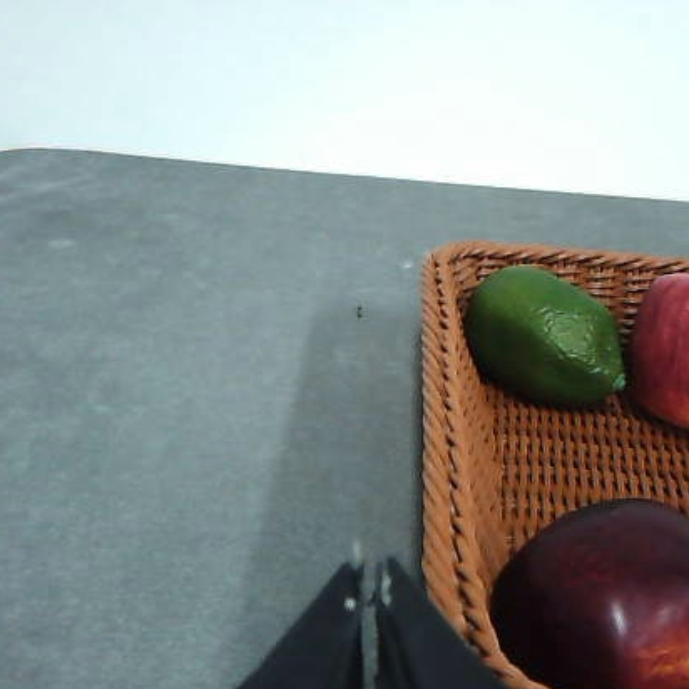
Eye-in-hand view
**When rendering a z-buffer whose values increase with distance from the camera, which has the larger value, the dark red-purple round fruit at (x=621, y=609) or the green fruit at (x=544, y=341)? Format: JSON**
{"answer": "the green fruit"}

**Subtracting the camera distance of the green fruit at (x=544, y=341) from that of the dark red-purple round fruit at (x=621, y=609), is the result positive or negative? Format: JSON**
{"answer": "negative"}

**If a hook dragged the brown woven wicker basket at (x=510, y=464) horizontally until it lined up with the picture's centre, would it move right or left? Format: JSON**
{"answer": "left"}

